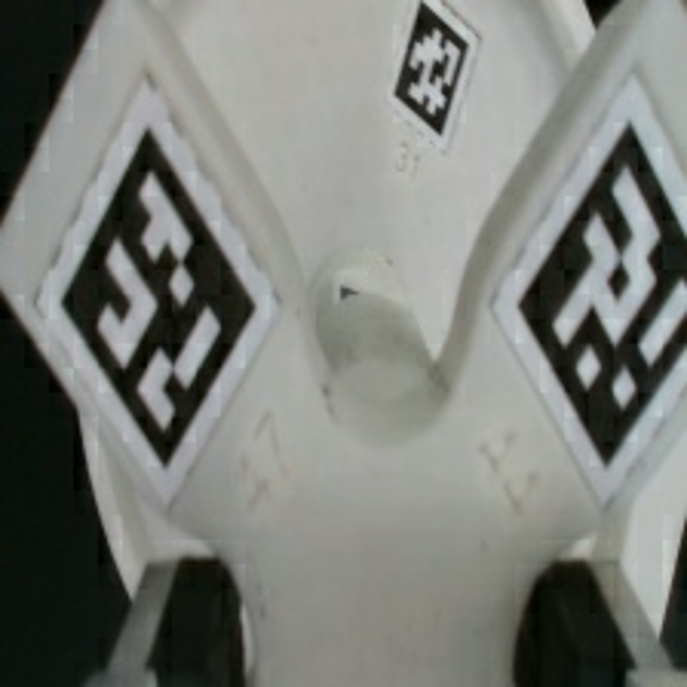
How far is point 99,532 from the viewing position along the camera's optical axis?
19.9 cm

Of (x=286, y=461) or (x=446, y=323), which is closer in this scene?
(x=286, y=461)

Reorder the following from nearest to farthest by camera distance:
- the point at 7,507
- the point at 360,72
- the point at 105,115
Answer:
1. the point at 105,115
2. the point at 360,72
3. the point at 7,507

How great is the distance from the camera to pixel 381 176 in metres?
0.18

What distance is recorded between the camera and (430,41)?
0.17 meters

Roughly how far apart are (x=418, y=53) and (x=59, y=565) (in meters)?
0.18

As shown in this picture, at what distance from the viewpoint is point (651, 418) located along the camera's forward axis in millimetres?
60

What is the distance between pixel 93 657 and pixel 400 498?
7.71 inches

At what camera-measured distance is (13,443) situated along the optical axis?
19.4 cm

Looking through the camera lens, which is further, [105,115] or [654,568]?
[654,568]

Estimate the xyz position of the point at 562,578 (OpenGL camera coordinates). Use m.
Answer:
(0.029, -0.018, -0.066)

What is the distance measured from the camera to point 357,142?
177 mm

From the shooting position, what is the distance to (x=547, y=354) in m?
0.06

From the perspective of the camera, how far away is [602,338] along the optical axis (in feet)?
0.19

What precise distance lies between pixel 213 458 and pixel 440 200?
0.14 metres

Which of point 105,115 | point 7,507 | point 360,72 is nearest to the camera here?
point 105,115

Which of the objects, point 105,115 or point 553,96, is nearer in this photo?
point 105,115

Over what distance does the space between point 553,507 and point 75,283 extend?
0.199 feet

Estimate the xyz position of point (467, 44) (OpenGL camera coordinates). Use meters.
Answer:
(0.042, 0.059, -0.172)

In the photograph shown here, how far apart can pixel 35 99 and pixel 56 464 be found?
8.0cm

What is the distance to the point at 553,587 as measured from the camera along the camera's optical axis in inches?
2.55

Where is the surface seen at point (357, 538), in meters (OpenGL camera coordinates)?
(0.001, -0.015, -0.063)

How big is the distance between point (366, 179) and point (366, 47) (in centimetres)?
2.6
